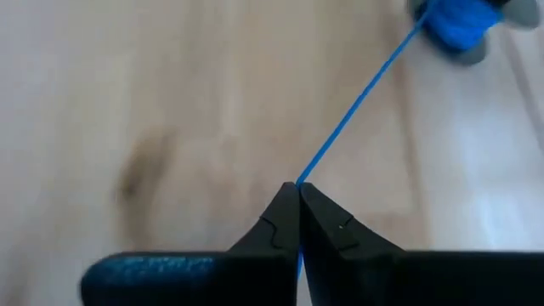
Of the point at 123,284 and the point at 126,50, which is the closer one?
the point at 123,284

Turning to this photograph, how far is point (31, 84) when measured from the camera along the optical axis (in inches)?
3.57

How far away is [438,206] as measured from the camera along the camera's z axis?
128mm

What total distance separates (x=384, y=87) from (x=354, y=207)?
6.6cm

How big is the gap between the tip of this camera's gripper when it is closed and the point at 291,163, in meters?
0.014

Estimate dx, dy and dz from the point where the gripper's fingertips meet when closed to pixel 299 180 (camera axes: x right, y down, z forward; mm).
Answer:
(1, -7, 0)

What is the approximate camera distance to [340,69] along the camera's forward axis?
13.3cm

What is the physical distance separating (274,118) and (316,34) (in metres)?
0.053

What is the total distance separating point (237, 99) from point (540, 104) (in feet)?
0.652

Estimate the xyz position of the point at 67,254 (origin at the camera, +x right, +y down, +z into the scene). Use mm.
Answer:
(-61, 31, 81)

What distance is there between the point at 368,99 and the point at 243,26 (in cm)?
6.9

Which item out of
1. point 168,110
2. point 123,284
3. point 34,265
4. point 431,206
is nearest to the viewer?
point 123,284

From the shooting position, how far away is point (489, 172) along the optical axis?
0.472 feet

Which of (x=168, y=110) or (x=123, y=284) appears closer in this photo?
(x=123, y=284)

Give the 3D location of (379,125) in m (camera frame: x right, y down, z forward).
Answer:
(0.052, -0.013, 0.130)

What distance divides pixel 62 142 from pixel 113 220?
0.031m

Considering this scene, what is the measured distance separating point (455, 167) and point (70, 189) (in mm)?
166

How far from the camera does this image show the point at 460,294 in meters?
0.034

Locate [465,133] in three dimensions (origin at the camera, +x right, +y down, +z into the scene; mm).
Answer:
(105, -10, 147)

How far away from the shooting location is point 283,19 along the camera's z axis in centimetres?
13.2

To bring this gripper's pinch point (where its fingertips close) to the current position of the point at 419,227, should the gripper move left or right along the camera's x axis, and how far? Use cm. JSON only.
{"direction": "right", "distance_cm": 5.6}

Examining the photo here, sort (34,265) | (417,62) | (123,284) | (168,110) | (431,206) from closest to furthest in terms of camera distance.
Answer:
(123,284) < (34,265) < (168,110) < (431,206) < (417,62)

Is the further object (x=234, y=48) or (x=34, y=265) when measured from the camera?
(x=234, y=48)

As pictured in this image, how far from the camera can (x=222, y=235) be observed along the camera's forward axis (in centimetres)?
9.6

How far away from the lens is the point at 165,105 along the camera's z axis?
0.336 ft

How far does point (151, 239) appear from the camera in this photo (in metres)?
0.089

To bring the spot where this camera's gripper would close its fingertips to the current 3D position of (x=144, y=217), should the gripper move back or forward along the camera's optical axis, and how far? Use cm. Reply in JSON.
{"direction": "back", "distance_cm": 1.9}
